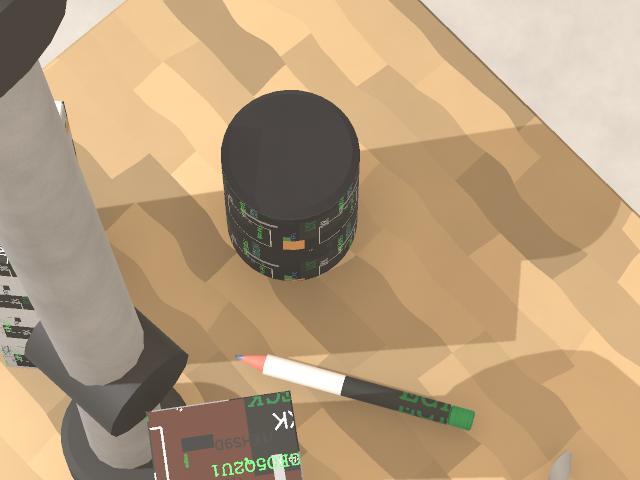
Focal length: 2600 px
Prompt: What's the distance from my viewpoint to the marker seen at (361, 390)? Answer in a sentence.
Response: The range from the camera to the marker seen at (361, 390) is 4.7 feet.

Prompt: Which one's nearer, the spot at (53, 49) or the can seen at (291, 184)? Answer in a sentence.
Response: Comparing the spot at (53, 49) with the can seen at (291, 184), the nearer to the camera is the can seen at (291, 184).

Prompt: depth check: the spot at (87, 29) beyond the spot at (12, 363)?
Response: yes

